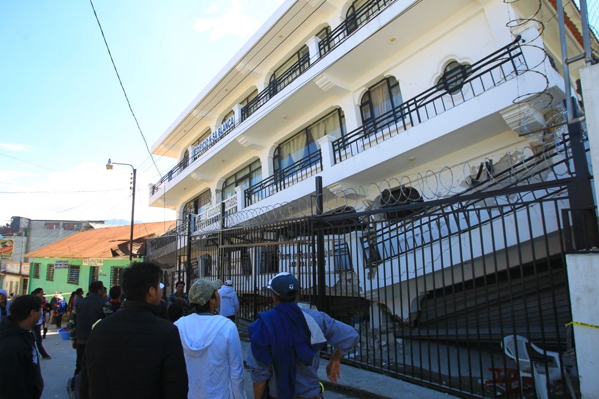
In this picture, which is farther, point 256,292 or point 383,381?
point 256,292

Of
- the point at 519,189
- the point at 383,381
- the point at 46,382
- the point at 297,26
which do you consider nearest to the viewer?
the point at 519,189

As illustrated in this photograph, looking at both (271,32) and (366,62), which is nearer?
(366,62)

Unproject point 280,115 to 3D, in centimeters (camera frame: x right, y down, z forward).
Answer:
(-70, -314, 1302)

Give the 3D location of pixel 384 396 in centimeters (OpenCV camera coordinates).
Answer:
(100, 234, 411)

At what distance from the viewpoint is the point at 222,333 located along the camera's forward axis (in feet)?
8.11

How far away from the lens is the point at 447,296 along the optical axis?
6293 mm

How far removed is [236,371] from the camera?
2475 mm

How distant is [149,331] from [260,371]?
2.78 feet

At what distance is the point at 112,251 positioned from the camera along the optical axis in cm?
1823

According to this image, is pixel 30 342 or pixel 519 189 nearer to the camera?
pixel 30 342

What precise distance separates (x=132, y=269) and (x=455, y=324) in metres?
3.57

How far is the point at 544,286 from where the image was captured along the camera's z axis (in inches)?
203

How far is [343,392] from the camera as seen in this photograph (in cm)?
450

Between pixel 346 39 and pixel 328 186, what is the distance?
4.23m

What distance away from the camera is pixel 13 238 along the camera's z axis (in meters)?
33.9

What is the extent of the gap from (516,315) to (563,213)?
8.16 ft

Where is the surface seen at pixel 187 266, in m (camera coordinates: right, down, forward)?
(-3.24, 1.95, 10.06)

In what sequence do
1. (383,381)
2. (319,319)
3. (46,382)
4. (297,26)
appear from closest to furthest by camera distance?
(319,319) → (383,381) → (46,382) → (297,26)

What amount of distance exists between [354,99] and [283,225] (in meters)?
6.01

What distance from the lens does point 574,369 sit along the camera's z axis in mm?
3820

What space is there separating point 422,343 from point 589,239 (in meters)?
4.07

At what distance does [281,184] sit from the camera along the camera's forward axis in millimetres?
12289
